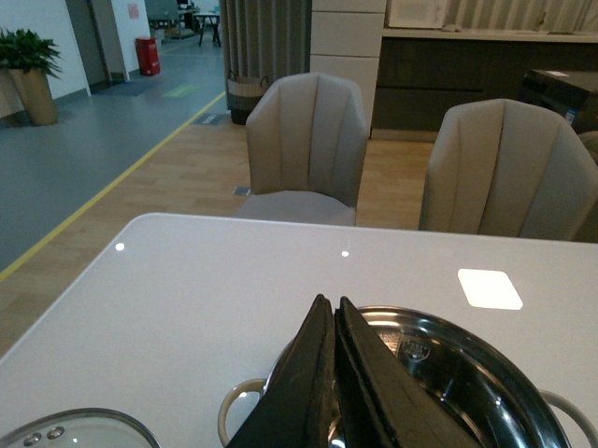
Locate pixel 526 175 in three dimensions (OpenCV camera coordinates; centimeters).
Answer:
(71.1, -17.0, 115.2)

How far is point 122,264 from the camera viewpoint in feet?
2.315

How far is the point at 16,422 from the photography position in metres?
0.436

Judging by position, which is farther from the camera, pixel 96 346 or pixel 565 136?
pixel 565 136

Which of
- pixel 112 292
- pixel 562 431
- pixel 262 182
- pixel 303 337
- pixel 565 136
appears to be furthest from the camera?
pixel 262 182

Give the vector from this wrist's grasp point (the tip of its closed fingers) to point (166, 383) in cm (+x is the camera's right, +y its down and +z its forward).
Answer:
(-18.1, 18.0, 38.2)

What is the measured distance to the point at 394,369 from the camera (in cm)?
7.3

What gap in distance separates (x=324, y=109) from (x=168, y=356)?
1.116 m

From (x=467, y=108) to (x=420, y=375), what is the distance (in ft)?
3.208

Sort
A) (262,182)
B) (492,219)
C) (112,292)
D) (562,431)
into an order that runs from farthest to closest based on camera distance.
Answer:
1. (262,182)
2. (492,219)
3. (112,292)
4. (562,431)

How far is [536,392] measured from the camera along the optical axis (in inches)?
12.30

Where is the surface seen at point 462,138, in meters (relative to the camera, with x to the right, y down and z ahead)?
(0.498, -0.276, 1.128)

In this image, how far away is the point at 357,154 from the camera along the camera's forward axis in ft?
4.509

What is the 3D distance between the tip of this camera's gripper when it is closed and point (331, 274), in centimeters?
58.9

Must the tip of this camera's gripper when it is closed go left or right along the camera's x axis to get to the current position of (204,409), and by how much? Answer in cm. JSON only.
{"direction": "left", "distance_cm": 12.3}

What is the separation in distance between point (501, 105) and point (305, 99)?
66.7 centimetres

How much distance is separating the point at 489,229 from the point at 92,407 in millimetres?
1238

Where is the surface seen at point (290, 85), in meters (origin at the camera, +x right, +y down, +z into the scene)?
(-0.031, -0.542, 1.399)

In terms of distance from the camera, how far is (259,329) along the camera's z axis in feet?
1.865

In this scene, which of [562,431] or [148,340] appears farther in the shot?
[148,340]

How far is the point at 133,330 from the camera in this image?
56.3 cm

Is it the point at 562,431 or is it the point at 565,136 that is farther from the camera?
the point at 565,136

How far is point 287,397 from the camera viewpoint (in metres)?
0.065

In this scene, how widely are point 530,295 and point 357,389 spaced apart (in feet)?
2.267

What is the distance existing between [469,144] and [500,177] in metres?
0.162

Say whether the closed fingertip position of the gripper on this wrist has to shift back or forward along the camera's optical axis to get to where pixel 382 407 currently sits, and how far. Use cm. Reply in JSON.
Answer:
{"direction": "back", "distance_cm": 3.8}

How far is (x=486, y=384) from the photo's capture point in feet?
1.149
